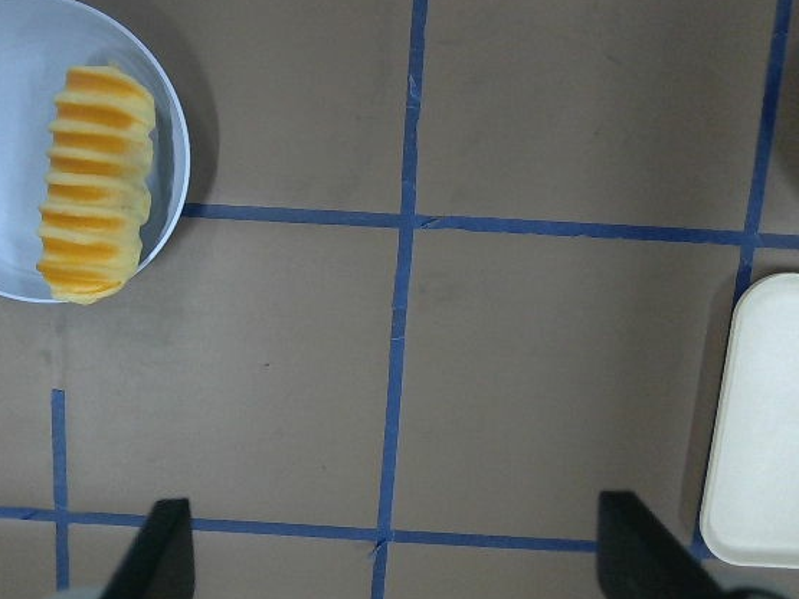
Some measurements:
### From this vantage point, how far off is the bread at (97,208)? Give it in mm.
About 412 millimetres from the camera.

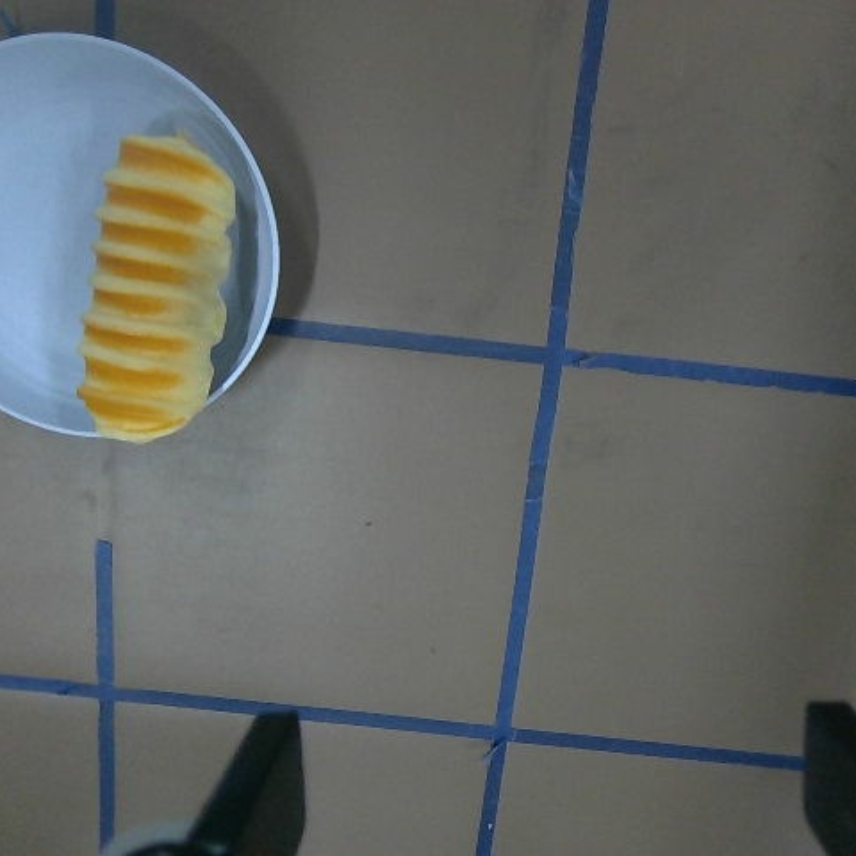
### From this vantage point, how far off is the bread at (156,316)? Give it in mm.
About 397 millimetres from the camera.

